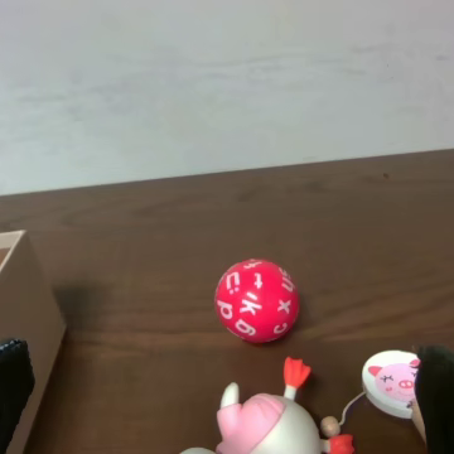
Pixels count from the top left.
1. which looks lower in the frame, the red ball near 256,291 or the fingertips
The fingertips.
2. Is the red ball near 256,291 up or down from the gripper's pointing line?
Down.
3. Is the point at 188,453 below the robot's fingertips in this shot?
Yes.
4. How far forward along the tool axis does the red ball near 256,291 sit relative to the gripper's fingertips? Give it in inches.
6.6 in.
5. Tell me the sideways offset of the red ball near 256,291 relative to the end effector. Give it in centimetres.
Right 2.6 cm.
